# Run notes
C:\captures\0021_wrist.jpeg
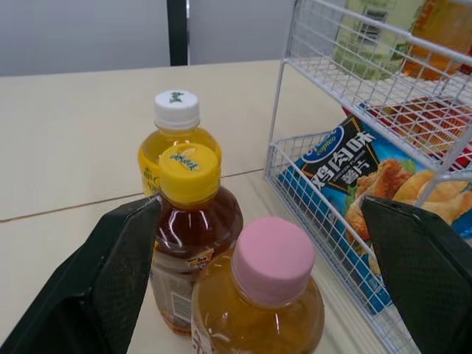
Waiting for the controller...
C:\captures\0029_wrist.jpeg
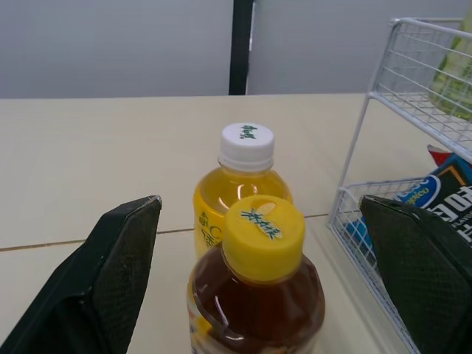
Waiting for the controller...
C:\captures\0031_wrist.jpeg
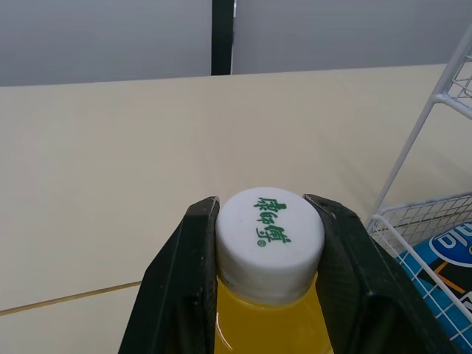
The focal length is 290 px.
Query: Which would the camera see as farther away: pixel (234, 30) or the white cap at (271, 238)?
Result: pixel (234, 30)
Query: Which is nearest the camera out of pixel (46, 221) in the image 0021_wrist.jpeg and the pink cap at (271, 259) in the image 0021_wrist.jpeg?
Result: pink cap at (271, 259) in the image 0021_wrist.jpeg
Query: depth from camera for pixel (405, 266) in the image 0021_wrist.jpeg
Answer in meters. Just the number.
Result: 0.076
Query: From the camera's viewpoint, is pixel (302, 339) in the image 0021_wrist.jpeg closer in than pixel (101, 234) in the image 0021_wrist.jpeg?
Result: No
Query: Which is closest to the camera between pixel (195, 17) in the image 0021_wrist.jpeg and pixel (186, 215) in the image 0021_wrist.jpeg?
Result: pixel (186, 215) in the image 0021_wrist.jpeg
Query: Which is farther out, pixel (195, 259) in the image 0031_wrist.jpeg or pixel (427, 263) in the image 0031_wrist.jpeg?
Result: pixel (427, 263) in the image 0031_wrist.jpeg
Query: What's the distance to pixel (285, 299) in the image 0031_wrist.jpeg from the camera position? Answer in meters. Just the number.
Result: 0.075
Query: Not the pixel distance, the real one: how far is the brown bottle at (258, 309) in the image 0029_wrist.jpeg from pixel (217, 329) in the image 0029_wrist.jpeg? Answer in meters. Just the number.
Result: 0.016
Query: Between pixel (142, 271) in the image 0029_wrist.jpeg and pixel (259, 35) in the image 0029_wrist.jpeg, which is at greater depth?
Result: pixel (259, 35) in the image 0029_wrist.jpeg
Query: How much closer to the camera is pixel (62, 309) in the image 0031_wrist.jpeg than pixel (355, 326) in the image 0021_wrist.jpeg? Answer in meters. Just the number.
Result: 0.039
